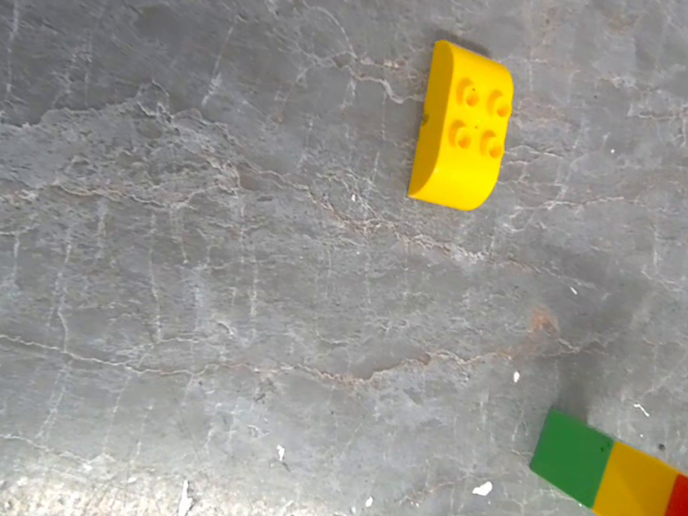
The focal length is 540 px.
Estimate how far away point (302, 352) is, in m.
0.218
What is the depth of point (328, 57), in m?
0.212
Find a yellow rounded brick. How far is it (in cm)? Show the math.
Location: (463, 125)
Edges: (422, 120), (507, 135)
Size in pixels = sqrt((507 - 422)**2 + (135 - 120)**2) = 86 px
Physical size ~ 3.7 cm
Depth = focal length * physical size / size in pixels = 540 * 3.7 / 86 = 23.2 cm
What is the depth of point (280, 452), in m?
0.217
